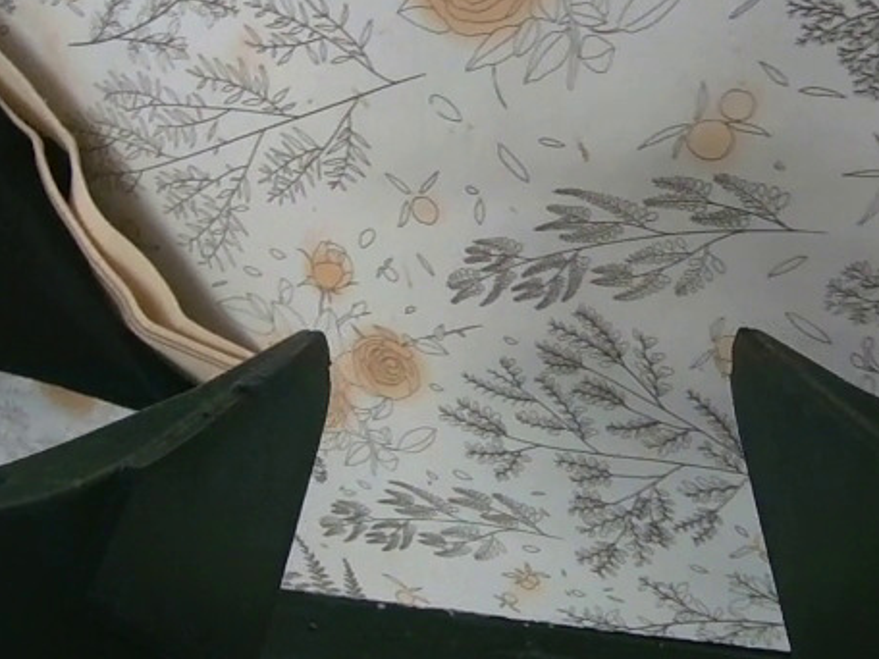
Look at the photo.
In gripper-forward terms, how far away is the black fabric located at (16, 301) from the tips? Reply in plain English.
Answer:
Along the tool axis, the black fabric located at (16, 301) sits beyond the tool tip by 9.3 centimetres.
What's the lateral misalignment of the black fabric located at (16, 301) relative to the jaws? Reply in plain English.
Answer:
The side-to-side move that centers the gripper on the black fabric located at (16, 301) is 20.5 centimetres left.
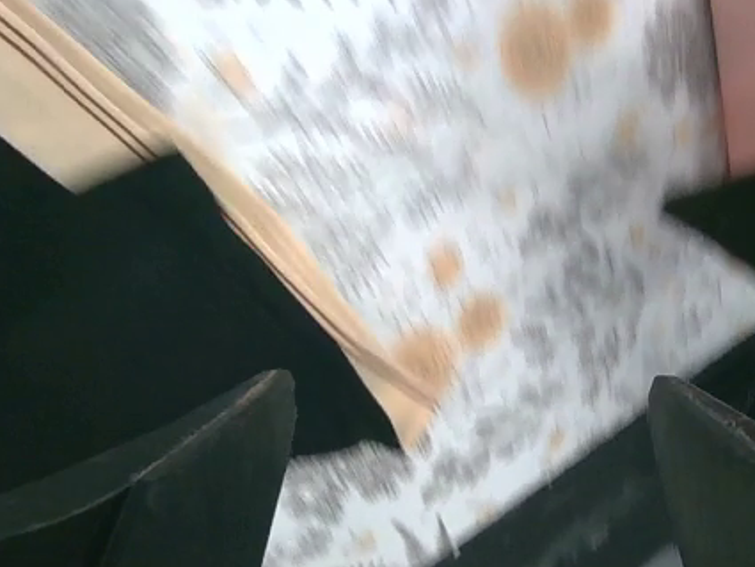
In gripper-forward terms, how far away is the black fabric located at (89, 315) from the tips? Reply in plain English.
Answer:
Along the tool axis, the black fabric located at (89, 315) sits beyond the tool tip by 7.5 centimetres.
What's the lateral misalignment of the black fabric located at (89, 315) relative to the jaws? Reply in plain English.
Answer:
The side-to-side move that centers the gripper on the black fabric located at (89, 315) is 13.9 centimetres left.
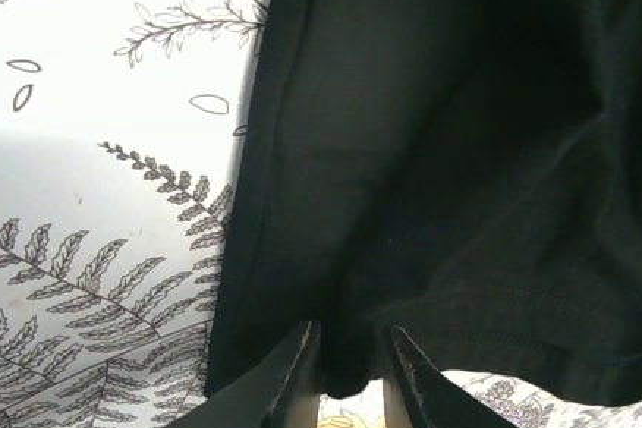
In gripper-forward terms, how far away is the black fabric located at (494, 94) from the tips? Reply in plain English.
Answer:
Along the tool axis, the black fabric sits beyond the tool tip by 4.4 centimetres.
What's the lateral misalignment of the black fabric relative to the jaws? Reply in plain English.
Answer:
The side-to-side move that centers the gripper on the black fabric is 3.6 centimetres right.
